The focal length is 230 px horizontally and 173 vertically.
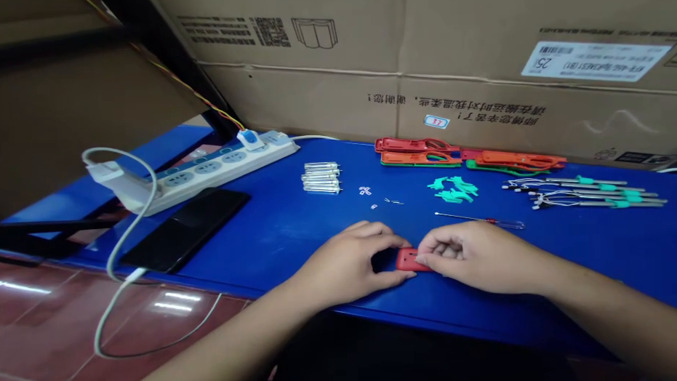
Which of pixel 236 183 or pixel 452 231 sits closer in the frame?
pixel 452 231

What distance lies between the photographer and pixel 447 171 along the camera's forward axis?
391mm

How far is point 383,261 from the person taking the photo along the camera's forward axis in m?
0.273

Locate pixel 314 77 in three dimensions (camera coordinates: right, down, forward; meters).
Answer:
(-0.035, -0.247, 0.411)

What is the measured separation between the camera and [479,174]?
375 mm

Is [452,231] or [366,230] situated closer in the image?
[452,231]

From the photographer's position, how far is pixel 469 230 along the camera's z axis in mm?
198

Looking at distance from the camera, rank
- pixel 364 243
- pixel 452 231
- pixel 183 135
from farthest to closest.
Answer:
1. pixel 183 135
2. pixel 364 243
3. pixel 452 231

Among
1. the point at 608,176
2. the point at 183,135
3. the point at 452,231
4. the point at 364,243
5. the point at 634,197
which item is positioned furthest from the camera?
the point at 183,135

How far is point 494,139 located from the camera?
0.387 meters

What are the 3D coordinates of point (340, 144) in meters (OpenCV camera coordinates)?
(0.007, -0.129, 0.510)

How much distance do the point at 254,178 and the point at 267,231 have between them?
0.478 feet

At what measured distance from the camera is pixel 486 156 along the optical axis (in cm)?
38.3

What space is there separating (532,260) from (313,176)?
35.0 cm

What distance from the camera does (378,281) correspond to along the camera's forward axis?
0.238 metres

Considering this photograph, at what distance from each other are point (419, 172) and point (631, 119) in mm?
334

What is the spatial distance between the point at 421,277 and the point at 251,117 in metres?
0.527

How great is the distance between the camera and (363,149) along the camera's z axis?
0.479m

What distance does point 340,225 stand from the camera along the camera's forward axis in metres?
0.351

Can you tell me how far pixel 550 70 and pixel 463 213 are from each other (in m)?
0.279

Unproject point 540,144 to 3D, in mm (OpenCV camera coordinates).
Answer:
(363, -111, 360)

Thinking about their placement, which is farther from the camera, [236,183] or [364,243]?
[236,183]

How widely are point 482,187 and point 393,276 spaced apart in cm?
24.6
